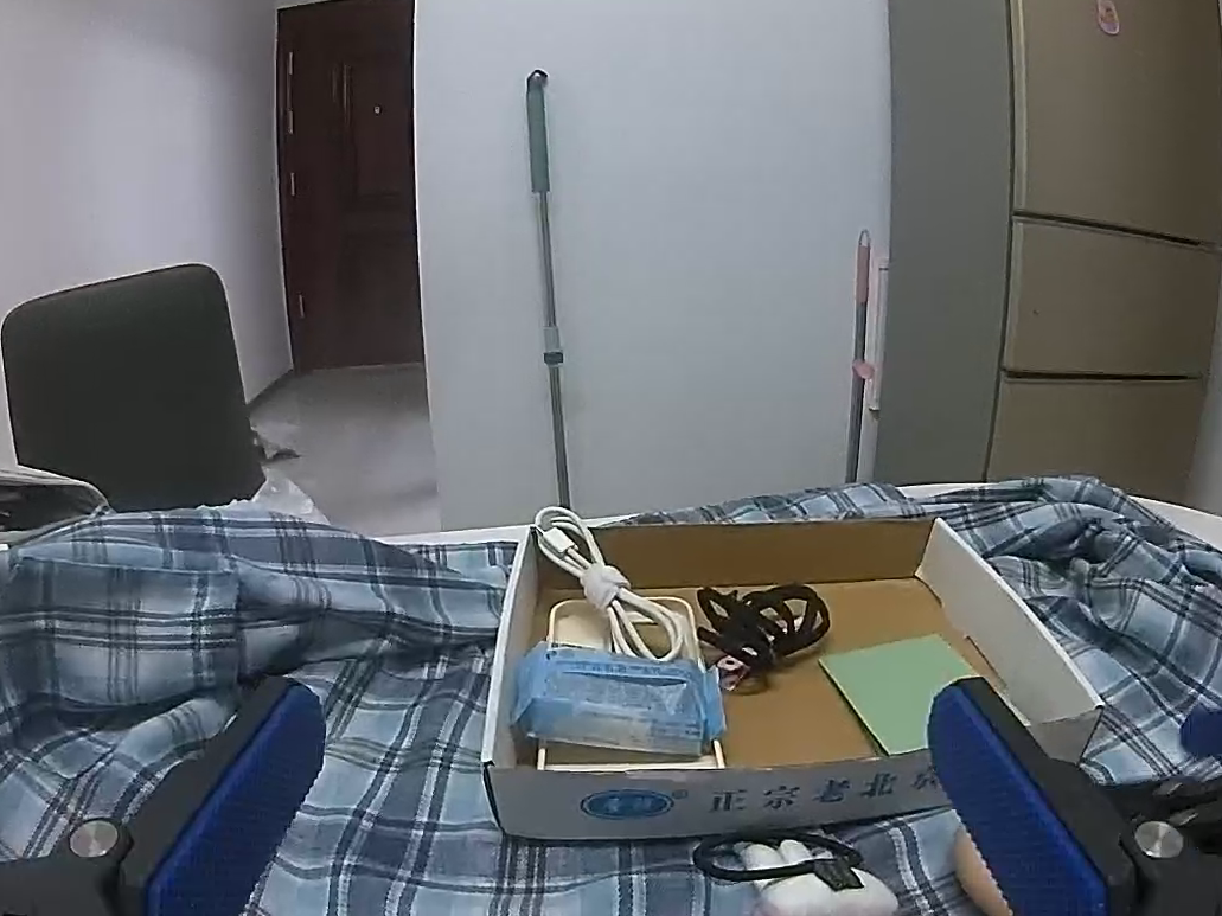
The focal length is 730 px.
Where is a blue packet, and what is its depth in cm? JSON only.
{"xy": [580, 696], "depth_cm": 27.0}
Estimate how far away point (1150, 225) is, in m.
0.936
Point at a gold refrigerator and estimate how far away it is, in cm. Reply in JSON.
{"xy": [1060, 113], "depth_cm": 86.6}
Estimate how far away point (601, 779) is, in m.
0.228
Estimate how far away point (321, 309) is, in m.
3.828
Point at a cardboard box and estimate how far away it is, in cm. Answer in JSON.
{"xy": [896, 578], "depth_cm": 41.4}
